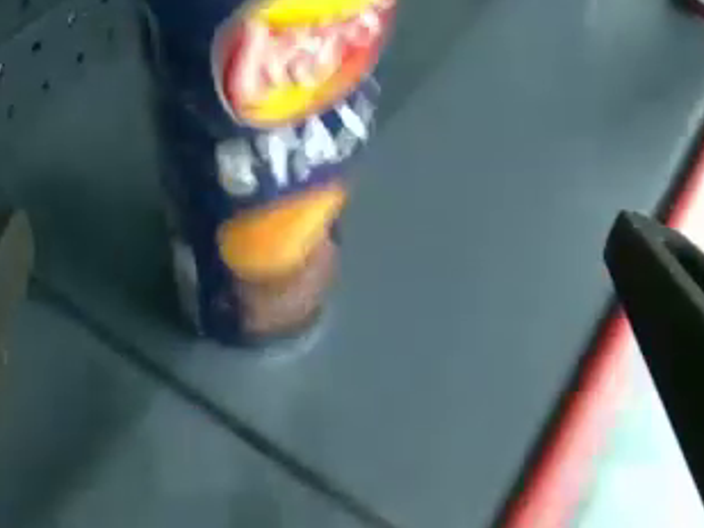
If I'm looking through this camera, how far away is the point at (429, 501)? ~11.4 inches
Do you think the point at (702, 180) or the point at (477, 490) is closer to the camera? the point at (477, 490)
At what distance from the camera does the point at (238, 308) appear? ~11.1 inches
